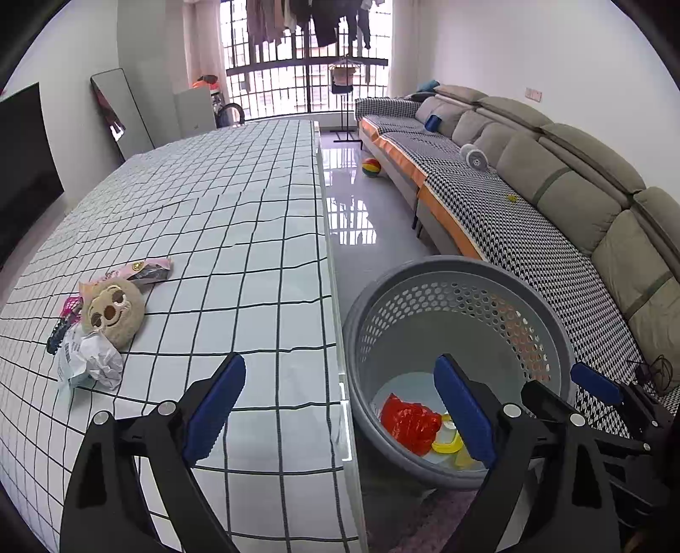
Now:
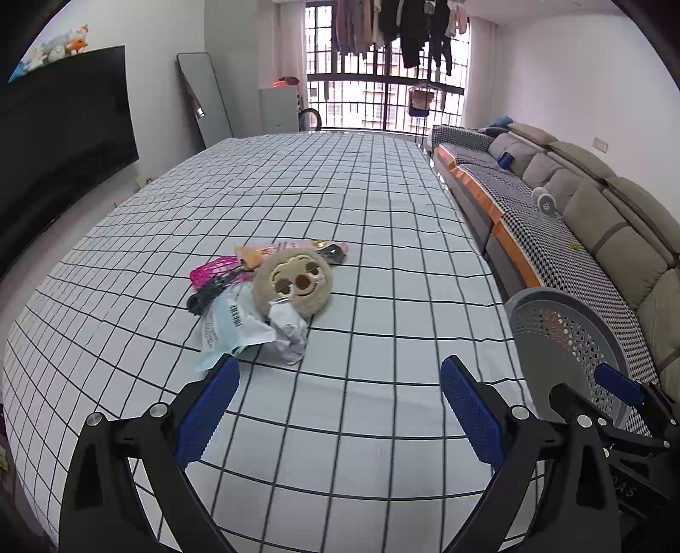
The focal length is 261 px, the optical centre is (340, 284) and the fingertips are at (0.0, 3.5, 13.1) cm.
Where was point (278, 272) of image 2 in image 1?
[92, 307]
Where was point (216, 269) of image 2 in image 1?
[72, 308]
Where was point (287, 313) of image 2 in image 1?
[92, 345]
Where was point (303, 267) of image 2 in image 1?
[109, 298]
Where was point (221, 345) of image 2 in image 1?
[64, 377]
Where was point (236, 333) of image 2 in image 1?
[69, 367]
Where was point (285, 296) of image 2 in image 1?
[96, 329]
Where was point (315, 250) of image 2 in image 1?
[130, 275]
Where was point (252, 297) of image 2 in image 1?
[83, 332]
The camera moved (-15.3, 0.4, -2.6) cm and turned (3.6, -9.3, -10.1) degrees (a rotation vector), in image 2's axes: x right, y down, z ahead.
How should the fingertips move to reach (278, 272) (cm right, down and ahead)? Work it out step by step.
Same point in image 1: (92, 307)
Lens distortion: too large to triangulate
Depth by eye ≈ 22.3 cm
Right of the camera = (x − centre x) × depth / focal length = (278 − 340) × 22.3 / 261 = -5.3 cm
Down from the camera = (y − centre y) × depth / focal length = (272 − 284) × 22.3 / 261 = -1.0 cm
From the fingertips = (right, down, depth) − fingertips = (-5.3, -1.0, 22.3) − (0.0, 3.5, 13.1) = (-5.3, -4.5, 9.2) cm
Would closing now pinch that exact spot? no
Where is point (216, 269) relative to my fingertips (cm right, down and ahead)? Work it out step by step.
Same point in image 1: (72, 308)
Lens distortion: too large to triangulate
Depth by eye ≈ 23.1 cm
Right of the camera ≈ -11.9 cm
Down from the camera ≈ -1.4 cm
From the fingertips = (right, down, depth) − fingertips = (-11.9, -1.4, 23.1) − (0.0, 3.5, 13.1) = (-11.9, -4.9, 10.0) cm
Would closing now pinch that exact spot? no
